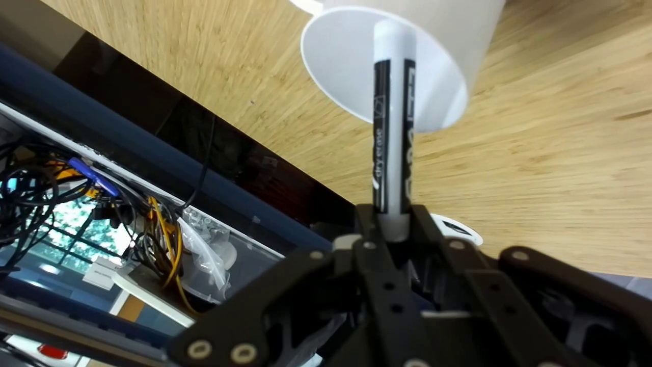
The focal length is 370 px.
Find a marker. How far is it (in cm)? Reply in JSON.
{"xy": [394, 132], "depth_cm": 15.0}
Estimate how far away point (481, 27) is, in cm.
13.9
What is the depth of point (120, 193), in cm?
74.4
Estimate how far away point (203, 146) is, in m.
1.146
